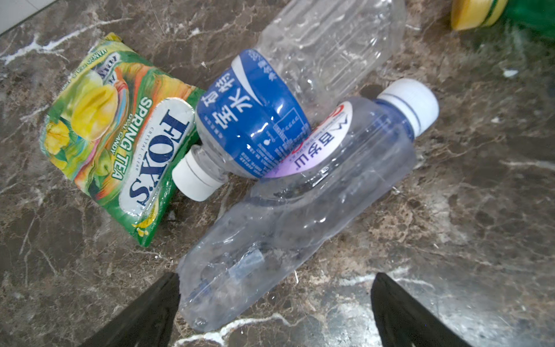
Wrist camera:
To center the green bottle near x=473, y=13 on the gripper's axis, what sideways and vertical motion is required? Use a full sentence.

To center the green bottle near x=473, y=13 on the tool axis, the gripper moves 0.124 meters to the right and 0.116 meters up.

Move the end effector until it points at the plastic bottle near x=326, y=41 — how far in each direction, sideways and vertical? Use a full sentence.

Lining up the fingers on the plastic bottle near x=326, y=41 means moving them 0.028 meters to the right and 0.100 meters up.

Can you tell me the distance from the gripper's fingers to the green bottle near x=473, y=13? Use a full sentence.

Right now, the green bottle near x=473, y=13 is 0.190 meters from the gripper tips.

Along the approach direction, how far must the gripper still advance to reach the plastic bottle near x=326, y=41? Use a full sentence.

Depth-wise, along the approach, the plastic bottle near x=326, y=41 lies in front of the fingers by 0.056 meters.

